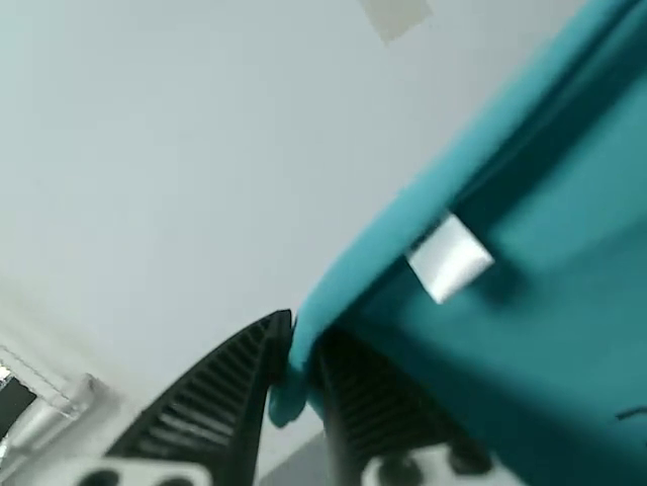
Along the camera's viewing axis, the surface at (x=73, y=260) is 519 mm out.
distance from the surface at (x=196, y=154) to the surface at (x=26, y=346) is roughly 307 mm
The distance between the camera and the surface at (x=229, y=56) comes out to 482 mm.
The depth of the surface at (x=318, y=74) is 496 mm.
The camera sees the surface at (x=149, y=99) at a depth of 484 mm.
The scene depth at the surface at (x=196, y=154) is 502 mm.
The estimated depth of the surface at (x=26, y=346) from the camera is 541 mm.
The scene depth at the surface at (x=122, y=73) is 475 mm.
